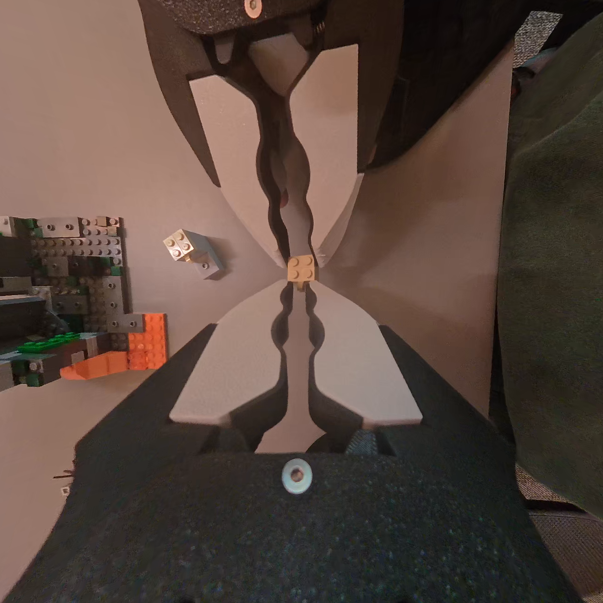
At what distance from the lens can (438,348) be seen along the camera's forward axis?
0.668 ft

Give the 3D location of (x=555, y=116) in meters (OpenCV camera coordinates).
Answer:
(0.180, -0.131, 0.179)

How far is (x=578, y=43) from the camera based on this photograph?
0.200 meters

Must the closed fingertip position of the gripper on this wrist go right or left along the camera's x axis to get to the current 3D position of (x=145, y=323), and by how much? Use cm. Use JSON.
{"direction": "left", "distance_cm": 13.1}

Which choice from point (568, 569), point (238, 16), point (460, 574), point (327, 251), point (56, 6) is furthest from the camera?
point (568, 569)

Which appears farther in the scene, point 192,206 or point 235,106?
point 192,206

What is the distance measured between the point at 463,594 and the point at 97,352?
25.5 cm

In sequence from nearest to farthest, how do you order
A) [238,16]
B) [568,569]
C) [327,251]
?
[238,16]
[327,251]
[568,569]

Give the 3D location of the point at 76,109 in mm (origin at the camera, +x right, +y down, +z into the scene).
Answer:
(-181, -154, 203)

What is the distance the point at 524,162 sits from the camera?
0.568 ft

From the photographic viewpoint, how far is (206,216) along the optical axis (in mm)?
206

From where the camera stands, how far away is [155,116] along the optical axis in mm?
199

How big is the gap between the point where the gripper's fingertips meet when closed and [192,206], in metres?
0.126

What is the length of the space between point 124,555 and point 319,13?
152mm

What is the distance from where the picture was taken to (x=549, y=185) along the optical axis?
157 millimetres

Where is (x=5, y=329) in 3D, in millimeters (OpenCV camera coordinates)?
(-225, 22, 192)

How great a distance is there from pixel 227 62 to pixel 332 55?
1.56 inches

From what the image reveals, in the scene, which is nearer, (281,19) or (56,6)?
(281,19)

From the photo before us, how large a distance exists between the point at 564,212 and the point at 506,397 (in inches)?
5.14

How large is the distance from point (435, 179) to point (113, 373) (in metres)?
0.299

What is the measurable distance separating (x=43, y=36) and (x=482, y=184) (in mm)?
357

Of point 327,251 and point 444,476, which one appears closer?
point 444,476

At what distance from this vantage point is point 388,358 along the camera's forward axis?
81mm

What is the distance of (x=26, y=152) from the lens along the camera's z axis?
0.210m

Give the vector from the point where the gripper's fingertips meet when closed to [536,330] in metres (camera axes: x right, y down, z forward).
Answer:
(0.153, 0.028, 0.019)

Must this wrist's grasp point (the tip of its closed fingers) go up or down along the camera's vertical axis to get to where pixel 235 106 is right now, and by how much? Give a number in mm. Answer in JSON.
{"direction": "up", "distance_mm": 71}

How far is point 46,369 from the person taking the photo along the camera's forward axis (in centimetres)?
15.4
